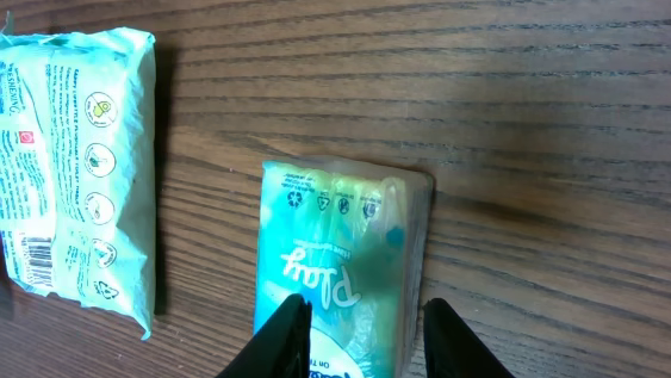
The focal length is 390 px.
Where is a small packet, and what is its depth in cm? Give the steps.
Location: (78, 202)
Edge pixels: (78, 33), (78, 299)
Span in pixels = 299 − 33 = 266 px
Actual span ≈ 11.3 cm
Distance from the camera = focal length × actual span / span in pixels = 390 × 11.3 / 266 = 16.6 cm
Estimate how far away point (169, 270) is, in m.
0.173
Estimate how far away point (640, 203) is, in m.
0.112
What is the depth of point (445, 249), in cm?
13.2
